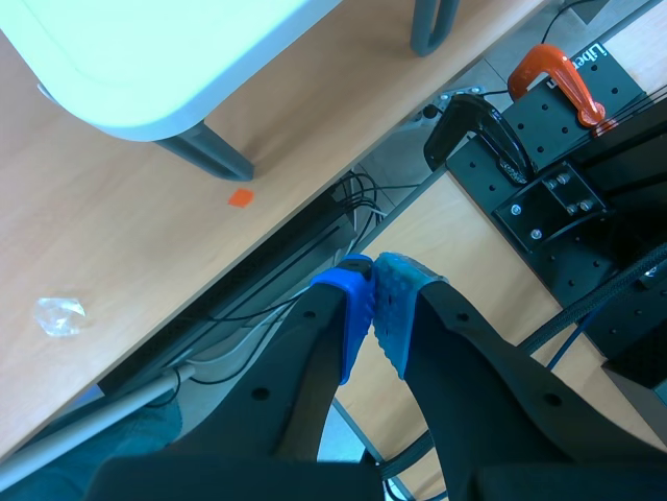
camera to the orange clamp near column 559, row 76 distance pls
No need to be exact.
About 39 cm
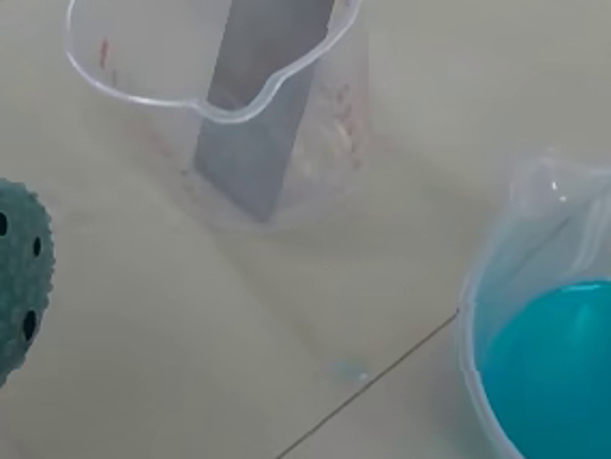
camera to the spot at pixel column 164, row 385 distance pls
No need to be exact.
About 30 cm
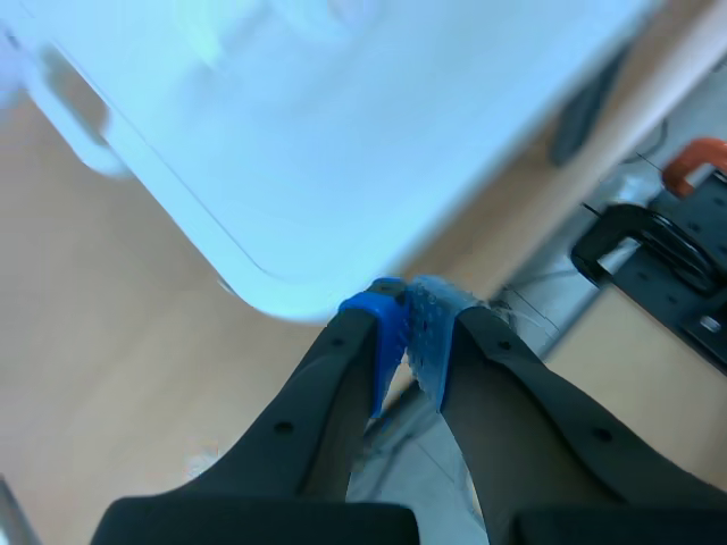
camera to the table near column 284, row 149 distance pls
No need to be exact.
About 27 cm
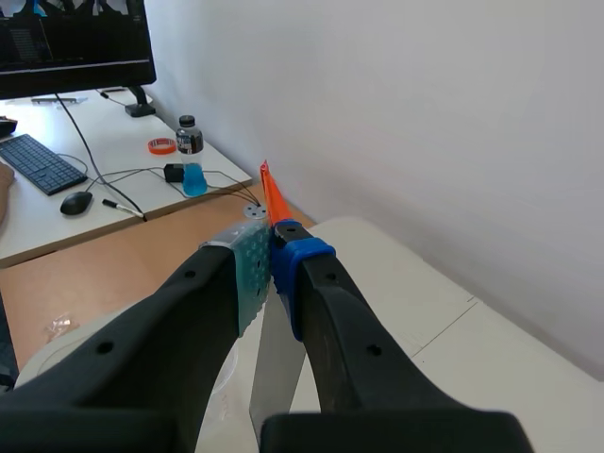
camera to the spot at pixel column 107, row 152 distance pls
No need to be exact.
About 123 cm
